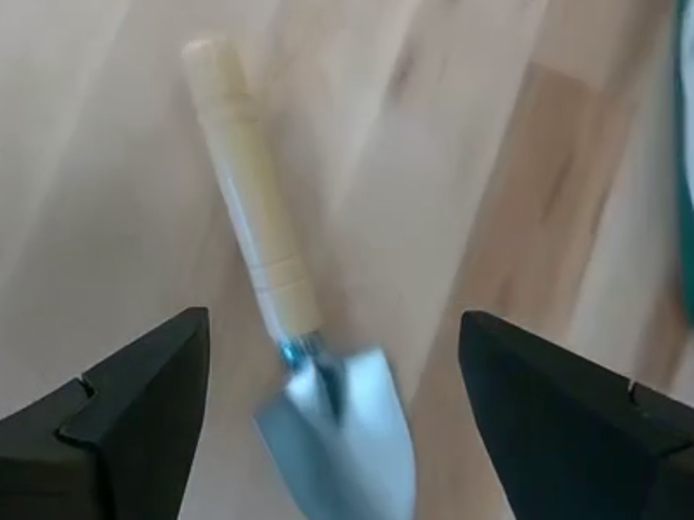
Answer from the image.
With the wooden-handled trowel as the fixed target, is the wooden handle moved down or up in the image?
down
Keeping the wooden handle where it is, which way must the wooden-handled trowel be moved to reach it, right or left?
left
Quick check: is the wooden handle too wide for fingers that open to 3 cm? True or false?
false
